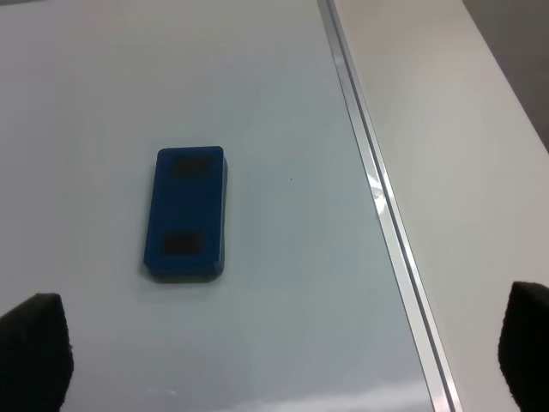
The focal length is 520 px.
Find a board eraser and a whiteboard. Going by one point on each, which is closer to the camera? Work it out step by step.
Board eraser: pixel (186, 213), depth: about 39.7 cm
Whiteboard: pixel (104, 95), depth: about 50.8 cm
Compare the depths: 39.7 < 50.8
Answer: board eraser
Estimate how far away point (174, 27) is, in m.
0.571
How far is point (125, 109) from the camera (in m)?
0.496
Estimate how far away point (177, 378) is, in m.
0.342
